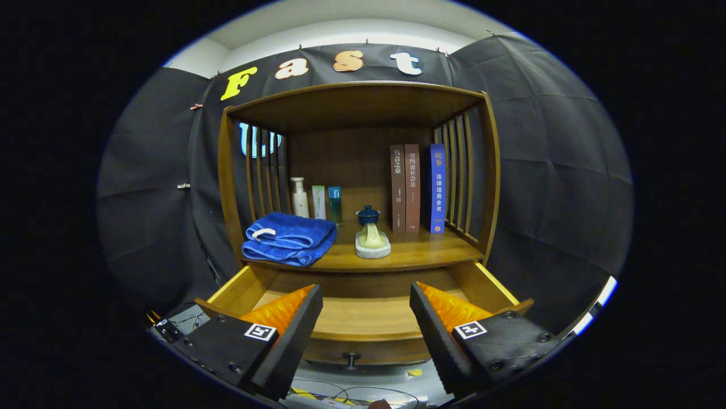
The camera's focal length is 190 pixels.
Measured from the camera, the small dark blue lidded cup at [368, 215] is 0.542 meters away.
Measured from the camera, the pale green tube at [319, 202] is 0.561 meters away.
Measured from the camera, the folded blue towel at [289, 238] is 0.356 meters away.
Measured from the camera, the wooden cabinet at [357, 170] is 0.629 meters away.
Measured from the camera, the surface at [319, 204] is 0.563 meters away.
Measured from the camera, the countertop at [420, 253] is 0.375 meters away.
